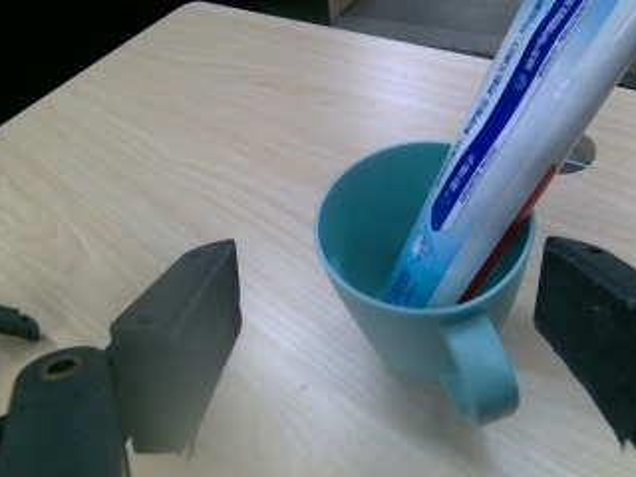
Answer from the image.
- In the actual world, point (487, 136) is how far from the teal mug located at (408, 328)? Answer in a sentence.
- Point (487, 136) and the teal mug located at (408, 328) are 74 mm apart.
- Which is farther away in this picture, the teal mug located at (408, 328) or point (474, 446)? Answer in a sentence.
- Between the teal mug located at (408, 328) and point (474, 446), the one lying at greater depth is point (474, 446).
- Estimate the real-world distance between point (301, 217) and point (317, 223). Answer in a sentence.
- A straight line from point (301, 217) to point (317, 223) would be 149 mm long.
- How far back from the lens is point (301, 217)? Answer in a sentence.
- Point (301, 217) sits 323 mm from the camera.
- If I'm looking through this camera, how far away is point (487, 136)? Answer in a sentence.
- From the lens, point (487, 136) is about 146 mm away.
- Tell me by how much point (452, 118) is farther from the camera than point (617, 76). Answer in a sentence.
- Taking point (617, 76) as the reference, point (452, 118) is farther away by 232 mm.
